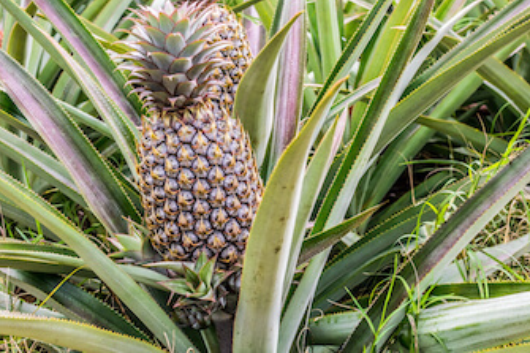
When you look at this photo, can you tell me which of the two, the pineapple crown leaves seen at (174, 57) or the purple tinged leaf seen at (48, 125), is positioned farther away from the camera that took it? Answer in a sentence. I'd go with the purple tinged leaf.
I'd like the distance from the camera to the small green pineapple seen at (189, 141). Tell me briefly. Roughly 76.0 centimetres.
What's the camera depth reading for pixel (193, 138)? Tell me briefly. About 75.8 centimetres from the camera.
